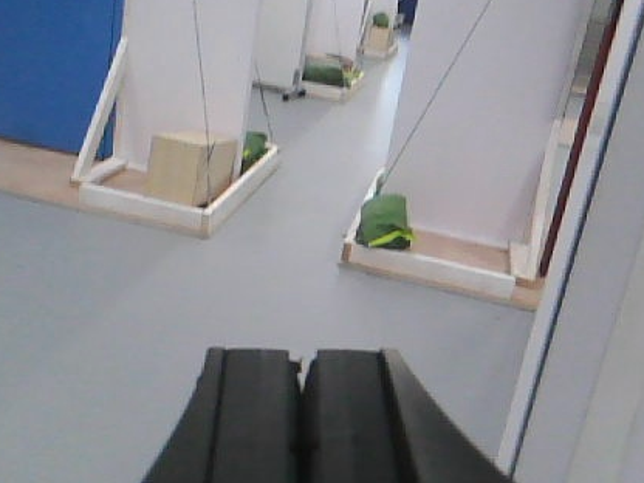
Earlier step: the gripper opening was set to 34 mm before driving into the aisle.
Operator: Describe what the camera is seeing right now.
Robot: A grey floor runs between upright white panels on low wooden frames, some holding green bags or tan boxes, with the dark gripper at the bottom of the view.
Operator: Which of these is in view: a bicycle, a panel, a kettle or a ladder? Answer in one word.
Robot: Panel
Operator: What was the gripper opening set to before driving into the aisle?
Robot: The gripper opening was set to 34 mm.
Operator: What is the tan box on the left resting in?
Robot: The tan box is resting in the low wooden frame at the foot of a white panel.
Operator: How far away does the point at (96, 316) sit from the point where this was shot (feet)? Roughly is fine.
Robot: 7 feet.
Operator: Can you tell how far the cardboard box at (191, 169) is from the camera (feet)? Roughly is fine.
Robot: 9 feet.
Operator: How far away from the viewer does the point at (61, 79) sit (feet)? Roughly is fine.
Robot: 11 feet.
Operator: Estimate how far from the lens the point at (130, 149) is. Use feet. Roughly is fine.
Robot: 11 feet.
